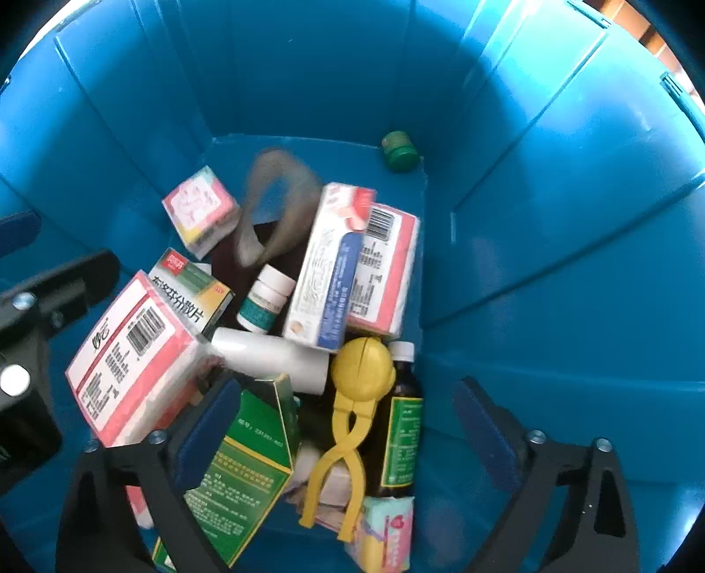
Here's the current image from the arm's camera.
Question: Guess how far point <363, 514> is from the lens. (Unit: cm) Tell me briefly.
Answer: That's 18.6 cm.

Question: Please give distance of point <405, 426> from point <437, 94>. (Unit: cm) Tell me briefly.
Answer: ~31.7 cm

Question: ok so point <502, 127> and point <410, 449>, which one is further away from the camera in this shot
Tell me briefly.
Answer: I'd go with point <410, 449>.

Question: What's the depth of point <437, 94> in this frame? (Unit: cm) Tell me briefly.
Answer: 20.5 cm, roughly.

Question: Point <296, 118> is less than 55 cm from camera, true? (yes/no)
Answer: yes

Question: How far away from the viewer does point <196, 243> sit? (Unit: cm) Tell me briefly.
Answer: About 20.8 cm.

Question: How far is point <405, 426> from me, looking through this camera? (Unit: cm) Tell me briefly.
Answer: 20.8 cm, roughly.

